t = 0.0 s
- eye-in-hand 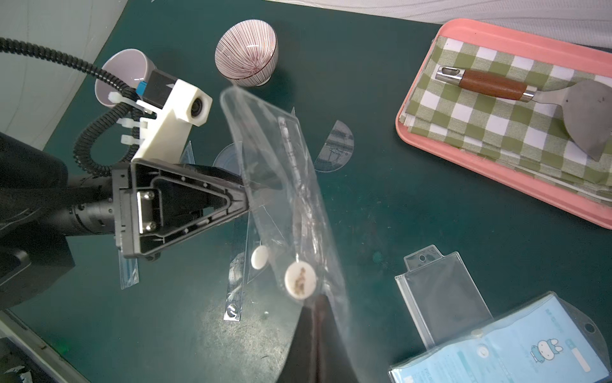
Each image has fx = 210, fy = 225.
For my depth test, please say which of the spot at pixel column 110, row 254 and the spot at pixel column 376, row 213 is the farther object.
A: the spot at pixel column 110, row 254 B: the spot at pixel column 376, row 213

A

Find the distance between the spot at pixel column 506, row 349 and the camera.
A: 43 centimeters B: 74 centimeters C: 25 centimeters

C

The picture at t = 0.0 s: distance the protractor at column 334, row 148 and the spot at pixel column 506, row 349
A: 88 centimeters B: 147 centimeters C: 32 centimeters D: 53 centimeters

C

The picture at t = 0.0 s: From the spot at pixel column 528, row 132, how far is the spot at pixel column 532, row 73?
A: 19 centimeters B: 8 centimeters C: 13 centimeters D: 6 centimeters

B

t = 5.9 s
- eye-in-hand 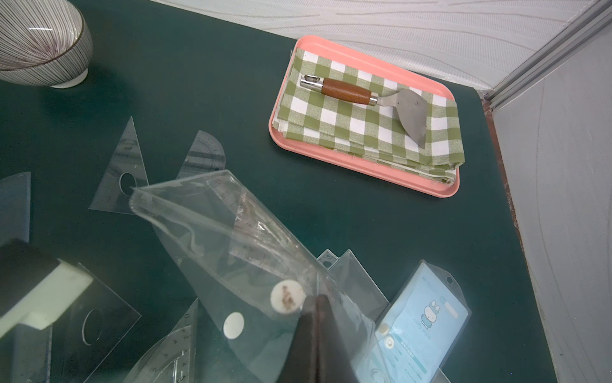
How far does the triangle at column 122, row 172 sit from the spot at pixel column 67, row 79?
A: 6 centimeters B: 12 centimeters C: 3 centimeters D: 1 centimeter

B

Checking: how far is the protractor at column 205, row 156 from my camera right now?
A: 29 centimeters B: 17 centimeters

A

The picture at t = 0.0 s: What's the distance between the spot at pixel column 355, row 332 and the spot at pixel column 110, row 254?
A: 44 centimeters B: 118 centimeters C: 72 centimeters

A

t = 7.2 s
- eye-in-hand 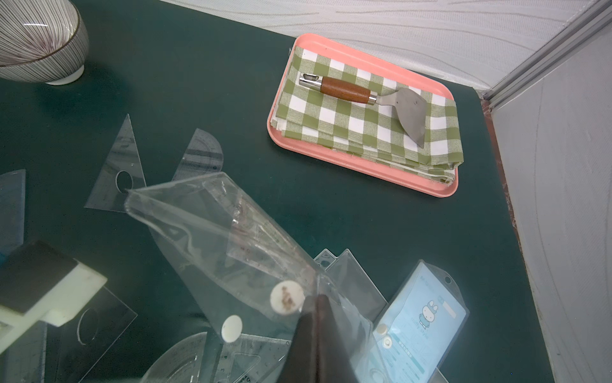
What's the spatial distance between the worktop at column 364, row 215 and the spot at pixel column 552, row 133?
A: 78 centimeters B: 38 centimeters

B

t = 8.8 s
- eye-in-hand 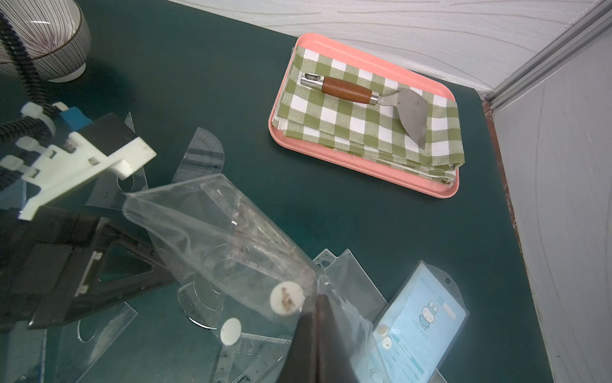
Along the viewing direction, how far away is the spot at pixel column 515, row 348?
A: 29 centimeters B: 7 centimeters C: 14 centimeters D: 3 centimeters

A

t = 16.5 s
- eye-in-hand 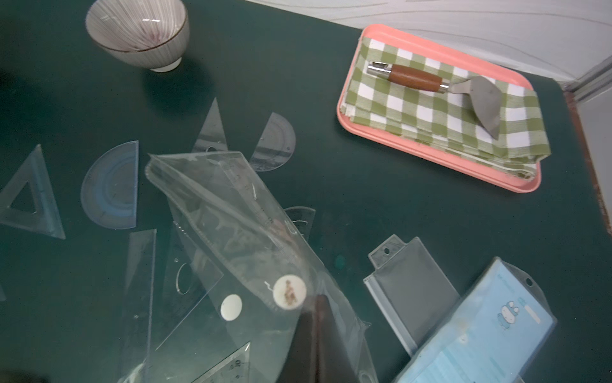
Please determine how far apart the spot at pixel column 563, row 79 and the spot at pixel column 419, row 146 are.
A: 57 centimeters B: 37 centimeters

B

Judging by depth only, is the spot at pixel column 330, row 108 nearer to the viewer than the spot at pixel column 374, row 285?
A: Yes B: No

B

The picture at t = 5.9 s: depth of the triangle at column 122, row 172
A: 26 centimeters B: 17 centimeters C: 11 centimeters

A

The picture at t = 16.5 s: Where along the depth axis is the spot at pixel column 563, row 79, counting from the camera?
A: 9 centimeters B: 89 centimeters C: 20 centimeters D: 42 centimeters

D

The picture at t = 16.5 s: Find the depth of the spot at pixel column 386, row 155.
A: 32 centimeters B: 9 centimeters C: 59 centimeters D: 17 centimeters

A

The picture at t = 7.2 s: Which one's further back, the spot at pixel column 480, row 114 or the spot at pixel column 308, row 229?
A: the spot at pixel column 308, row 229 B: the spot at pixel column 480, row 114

B

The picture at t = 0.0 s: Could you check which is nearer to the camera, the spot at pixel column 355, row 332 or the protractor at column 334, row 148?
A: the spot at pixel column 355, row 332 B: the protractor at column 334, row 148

A

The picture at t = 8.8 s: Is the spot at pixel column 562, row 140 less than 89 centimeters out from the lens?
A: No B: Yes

B

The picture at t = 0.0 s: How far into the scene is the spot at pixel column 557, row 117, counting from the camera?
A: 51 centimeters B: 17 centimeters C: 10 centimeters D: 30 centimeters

D

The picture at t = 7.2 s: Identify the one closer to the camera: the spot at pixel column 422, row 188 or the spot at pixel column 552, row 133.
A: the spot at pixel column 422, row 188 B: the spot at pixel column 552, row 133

A

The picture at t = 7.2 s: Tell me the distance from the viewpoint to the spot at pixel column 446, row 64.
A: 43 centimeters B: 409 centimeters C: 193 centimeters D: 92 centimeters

A

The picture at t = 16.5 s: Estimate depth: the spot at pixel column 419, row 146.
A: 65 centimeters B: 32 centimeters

B

